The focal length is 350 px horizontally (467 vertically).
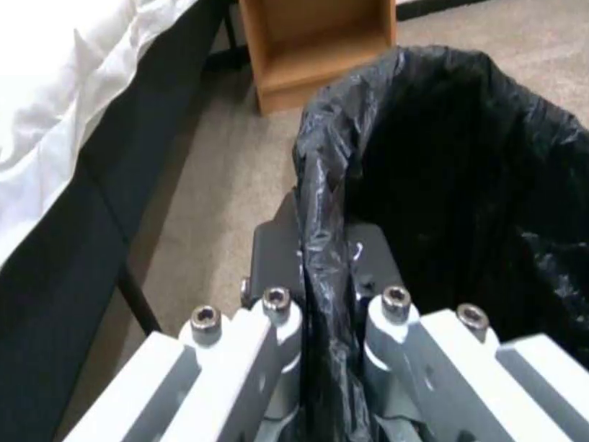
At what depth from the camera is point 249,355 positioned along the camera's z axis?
77 mm

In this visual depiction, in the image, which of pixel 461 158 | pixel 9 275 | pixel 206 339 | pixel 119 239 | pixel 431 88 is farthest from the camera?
pixel 119 239

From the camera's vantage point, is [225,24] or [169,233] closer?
[169,233]

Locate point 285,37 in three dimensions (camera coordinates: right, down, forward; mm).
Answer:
(-31, -486, 1230)

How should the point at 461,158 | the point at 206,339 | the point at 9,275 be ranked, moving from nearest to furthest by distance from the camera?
the point at 206,339 < the point at 461,158 < the point at 9,275

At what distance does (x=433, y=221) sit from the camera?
21.2 centimetres

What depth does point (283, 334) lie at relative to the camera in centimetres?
9.1

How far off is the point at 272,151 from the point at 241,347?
866 mm

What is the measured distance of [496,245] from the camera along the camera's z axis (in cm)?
21.6

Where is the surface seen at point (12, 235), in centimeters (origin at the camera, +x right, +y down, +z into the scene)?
(-21.7, 0.8, 25.9)

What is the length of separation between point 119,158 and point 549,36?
3.714 feet

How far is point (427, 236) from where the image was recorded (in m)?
0.217

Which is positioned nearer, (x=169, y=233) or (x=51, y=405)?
(x=51, y=405)

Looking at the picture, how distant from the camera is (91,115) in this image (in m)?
0.368

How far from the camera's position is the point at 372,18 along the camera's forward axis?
45.83 inches

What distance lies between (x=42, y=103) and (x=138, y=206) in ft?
0.801

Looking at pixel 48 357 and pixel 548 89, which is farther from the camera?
pixel 548 89

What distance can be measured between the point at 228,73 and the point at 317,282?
130.1 cm

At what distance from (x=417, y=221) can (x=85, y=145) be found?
15.04 inches

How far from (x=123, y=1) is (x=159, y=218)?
48.4cm

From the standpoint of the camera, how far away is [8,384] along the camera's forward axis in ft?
0.932

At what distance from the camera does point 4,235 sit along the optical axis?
253 mm

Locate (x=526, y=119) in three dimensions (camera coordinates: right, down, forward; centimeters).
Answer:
(11.9, -3.9, 18.4)
